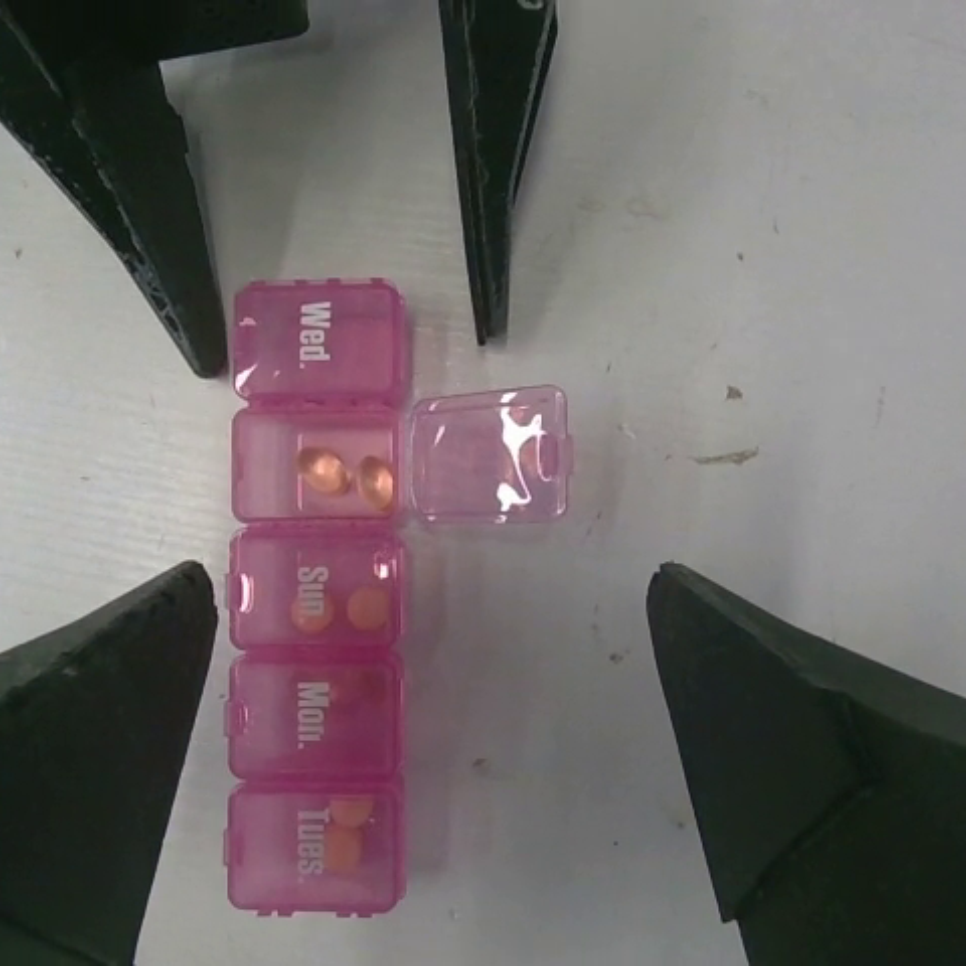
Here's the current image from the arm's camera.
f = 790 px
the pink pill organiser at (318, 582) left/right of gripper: Left.
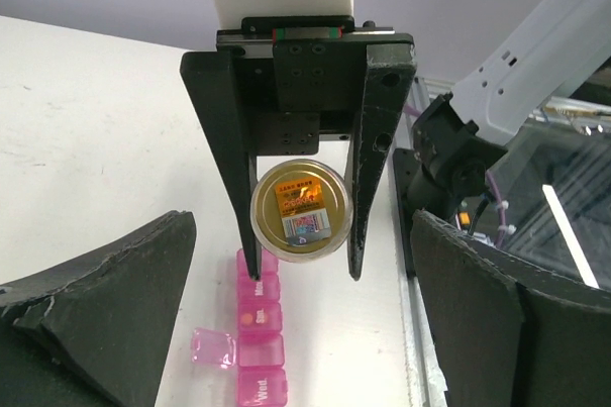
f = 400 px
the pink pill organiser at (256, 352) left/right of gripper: Left.
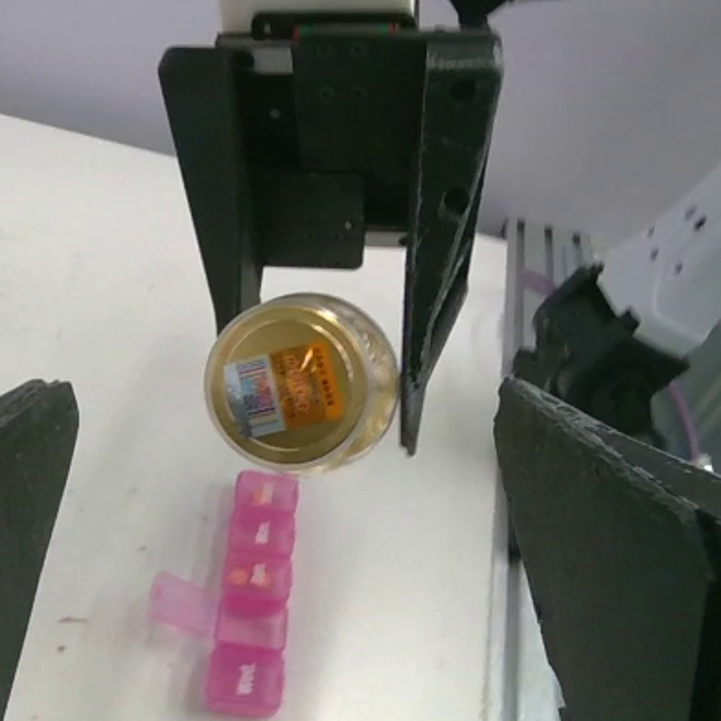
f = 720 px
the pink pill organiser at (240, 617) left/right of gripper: Left.
